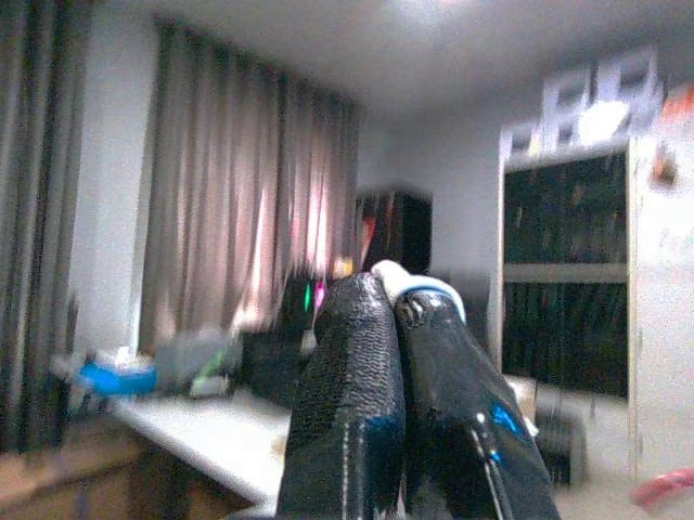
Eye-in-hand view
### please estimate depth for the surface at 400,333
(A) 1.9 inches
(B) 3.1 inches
(B) 3.1 inches

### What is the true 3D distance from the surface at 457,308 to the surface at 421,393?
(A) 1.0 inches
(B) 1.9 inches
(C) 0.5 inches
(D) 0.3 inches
(A) 1.0 inches

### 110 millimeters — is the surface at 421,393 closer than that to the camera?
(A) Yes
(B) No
(A) Yes

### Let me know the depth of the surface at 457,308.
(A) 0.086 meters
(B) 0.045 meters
(A) 0.086 meters

